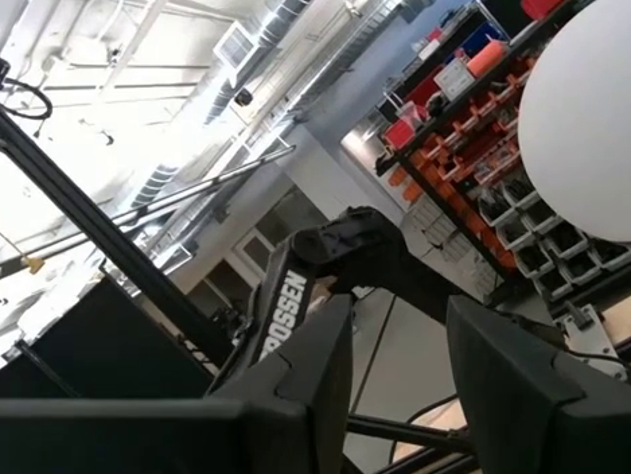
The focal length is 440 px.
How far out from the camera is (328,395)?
0.068 m

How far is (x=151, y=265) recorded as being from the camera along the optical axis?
26.74 inches

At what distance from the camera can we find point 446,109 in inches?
78.34

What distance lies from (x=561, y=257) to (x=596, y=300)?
0.251 metres

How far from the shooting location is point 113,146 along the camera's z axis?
4.192 metres

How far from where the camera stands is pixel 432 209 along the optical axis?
8.587 feet

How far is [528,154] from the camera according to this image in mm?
342

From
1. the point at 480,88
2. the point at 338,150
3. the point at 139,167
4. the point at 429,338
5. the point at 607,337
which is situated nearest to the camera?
the point at 607,337

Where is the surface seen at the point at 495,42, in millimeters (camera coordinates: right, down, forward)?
(790, -852, 1827)

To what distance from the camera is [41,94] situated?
2.532 meters

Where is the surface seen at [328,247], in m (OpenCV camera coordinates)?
(0.014, 0.010, 0.414)

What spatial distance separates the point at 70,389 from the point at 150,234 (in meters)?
3.590

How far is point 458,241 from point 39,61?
294.1 cm

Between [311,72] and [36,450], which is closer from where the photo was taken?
[36,450]

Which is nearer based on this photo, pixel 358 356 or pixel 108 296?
pixel 108 296

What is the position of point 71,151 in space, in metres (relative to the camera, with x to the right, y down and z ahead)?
(-1.998, -0.706, 3.761)

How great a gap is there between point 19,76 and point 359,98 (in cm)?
337.5

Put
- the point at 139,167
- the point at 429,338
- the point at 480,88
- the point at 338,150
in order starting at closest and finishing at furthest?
the point at 480,88 → the point at 429,338 → the point at 139,167 → the point at 338,150

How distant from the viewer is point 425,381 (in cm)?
271.6

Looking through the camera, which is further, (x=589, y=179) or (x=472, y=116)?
(x=472, y=116)

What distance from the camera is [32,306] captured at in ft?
14.471

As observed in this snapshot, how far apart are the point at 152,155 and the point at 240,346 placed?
461.8 cm

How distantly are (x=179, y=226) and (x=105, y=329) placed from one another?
3.579m
